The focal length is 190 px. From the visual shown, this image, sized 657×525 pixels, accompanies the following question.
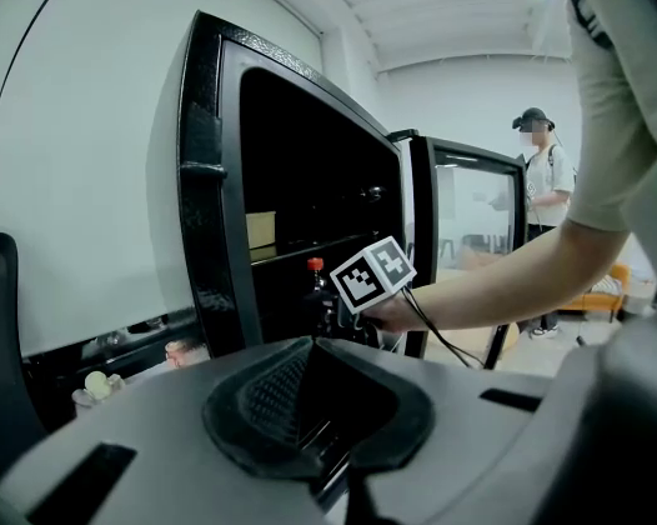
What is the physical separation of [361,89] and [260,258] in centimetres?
194.5

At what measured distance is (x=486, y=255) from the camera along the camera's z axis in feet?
1.398

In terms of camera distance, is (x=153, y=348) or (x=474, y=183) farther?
(x=153, y=348)

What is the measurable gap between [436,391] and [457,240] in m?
0.431

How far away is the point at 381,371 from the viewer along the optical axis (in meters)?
0.070

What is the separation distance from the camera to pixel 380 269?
0.771 ft

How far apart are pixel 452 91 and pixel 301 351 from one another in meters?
2.762

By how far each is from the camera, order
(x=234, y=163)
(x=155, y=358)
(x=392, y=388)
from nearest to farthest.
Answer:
(x=392, y=388), (x=234, y=163), (x=155, y=358)

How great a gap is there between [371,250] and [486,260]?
0.413 m

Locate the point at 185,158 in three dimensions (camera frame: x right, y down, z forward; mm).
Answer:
(-70, -51, 70)

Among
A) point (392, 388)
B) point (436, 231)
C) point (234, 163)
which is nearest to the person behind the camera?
point (392, 388)

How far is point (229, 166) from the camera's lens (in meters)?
0.087

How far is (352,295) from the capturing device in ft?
0.838

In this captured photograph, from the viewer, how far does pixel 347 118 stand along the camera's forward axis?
6.90 inches

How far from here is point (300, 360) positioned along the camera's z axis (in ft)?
0.306

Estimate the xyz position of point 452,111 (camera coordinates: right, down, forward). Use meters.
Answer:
(1.420, -1.620, 1.525)

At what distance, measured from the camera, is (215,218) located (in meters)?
0.090

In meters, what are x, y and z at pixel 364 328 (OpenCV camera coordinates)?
(0.055, 0.100, 0.282)

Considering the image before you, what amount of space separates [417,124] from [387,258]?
235.3 cm

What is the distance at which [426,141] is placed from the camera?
281 millimetres

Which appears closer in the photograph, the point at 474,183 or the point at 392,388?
the point at 392,388

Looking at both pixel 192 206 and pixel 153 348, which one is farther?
pixel 153 348

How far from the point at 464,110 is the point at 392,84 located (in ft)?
2.980
